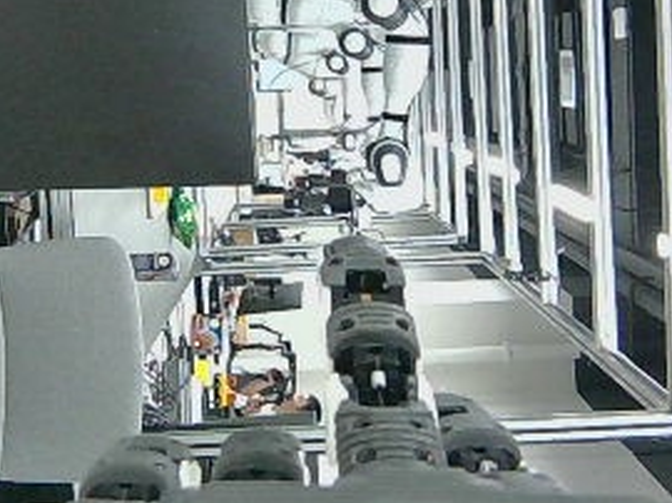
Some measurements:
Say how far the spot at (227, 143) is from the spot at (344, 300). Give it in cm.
roughly 47.4 cm
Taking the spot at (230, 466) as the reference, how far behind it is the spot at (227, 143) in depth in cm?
roughly 52.4 cm
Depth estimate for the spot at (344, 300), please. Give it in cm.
roughly 24.3 cm
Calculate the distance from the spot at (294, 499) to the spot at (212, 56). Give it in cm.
roughly 59.0 cm
